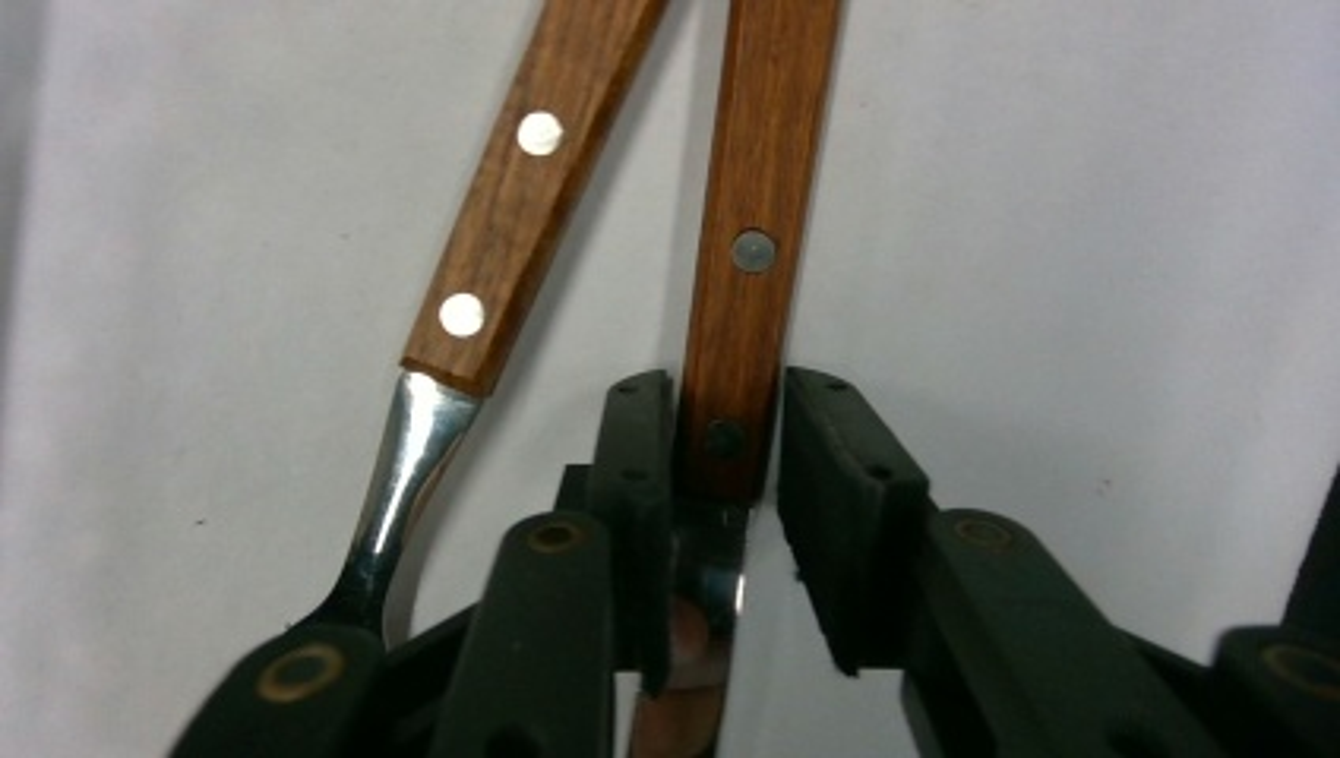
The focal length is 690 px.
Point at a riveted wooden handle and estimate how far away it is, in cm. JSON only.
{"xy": [592, 33], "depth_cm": 9.2}
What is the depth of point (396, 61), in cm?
10.2
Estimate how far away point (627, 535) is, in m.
0.067
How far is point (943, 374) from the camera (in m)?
0.105
